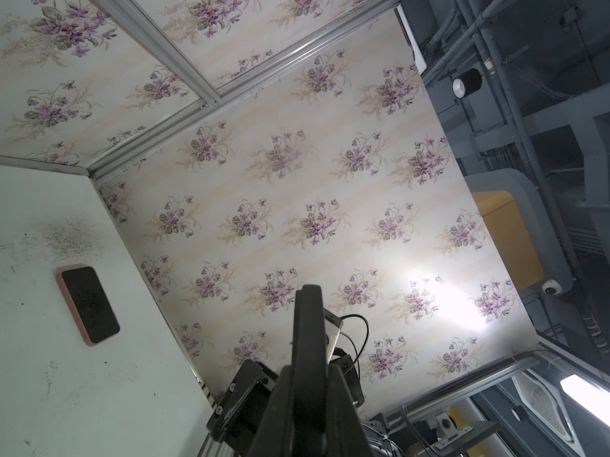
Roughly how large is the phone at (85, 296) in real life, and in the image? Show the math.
Real size ≈ 14.8 cm
Edges: (73, 269), (104, 339)
Apparent size = √((104 − 73)² + (339 − 269)²) = 77 px
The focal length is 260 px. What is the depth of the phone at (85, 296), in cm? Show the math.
Depth = focal length × real size / apparent size = 260 × 14.8 / 77 = 50.0 cm
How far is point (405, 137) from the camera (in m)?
0.761
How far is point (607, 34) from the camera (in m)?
1.886
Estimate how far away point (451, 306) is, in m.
0.804
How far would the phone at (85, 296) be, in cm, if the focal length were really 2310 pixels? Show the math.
Depth = focal length × real size / apparent size = 2310 × 14.8 / 77 = 444.0 cm
